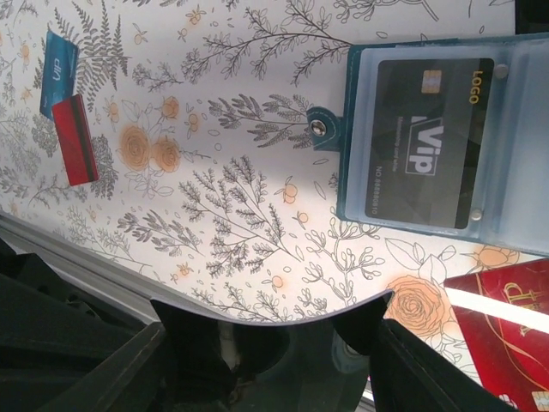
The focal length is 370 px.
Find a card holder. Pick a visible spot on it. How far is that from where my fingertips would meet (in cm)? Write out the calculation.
Where the fingertips would meet: at (277, 340), depth ≈ 9.5 cm
Card holder: at (479, 137), depth ≈ 18.1 cm
Forward = object depth - fingertip depth = 18.1 - 9.5 = 8.6 cm
Right of the fingertips ≈ 10.2 cm
Down from the fingertips ≈ -6.9 cm
Distance = sqrt(forward^2 + right^2 + down^2) = sqrt(8.6^2 + 10.2^2 + (-6.9)^2) = 15.0 cm
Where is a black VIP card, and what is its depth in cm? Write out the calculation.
Location: (431, 103)
Edge pixels: (420, 223), (436, 59)
Size in pixels = sqrt((436 - 420)^2 + (223 - 59)^2) = 165 px
Real size ≈ 8.4 cm
Distance = focal length * real size / size in pixels = 370 * 8.4 / 165 = 18.8 cm
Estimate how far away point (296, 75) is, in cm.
23.7
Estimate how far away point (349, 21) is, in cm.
21.4
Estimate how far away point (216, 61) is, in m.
0.27
